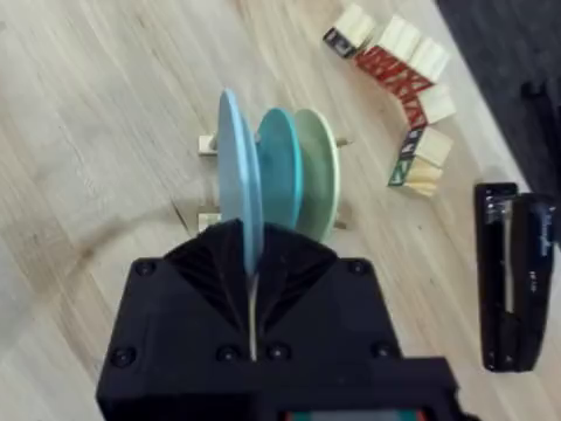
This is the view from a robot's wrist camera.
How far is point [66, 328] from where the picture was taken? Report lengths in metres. roughly 0.353 metres
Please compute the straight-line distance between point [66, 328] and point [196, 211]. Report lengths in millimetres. roughly 149 millimetres
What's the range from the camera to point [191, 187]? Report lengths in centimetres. roughly 37.5 centimetres
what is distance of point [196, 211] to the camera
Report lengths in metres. roughly 0.377 metres
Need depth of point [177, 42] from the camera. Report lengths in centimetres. roughly 37.0 centimetres
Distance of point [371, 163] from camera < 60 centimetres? yep
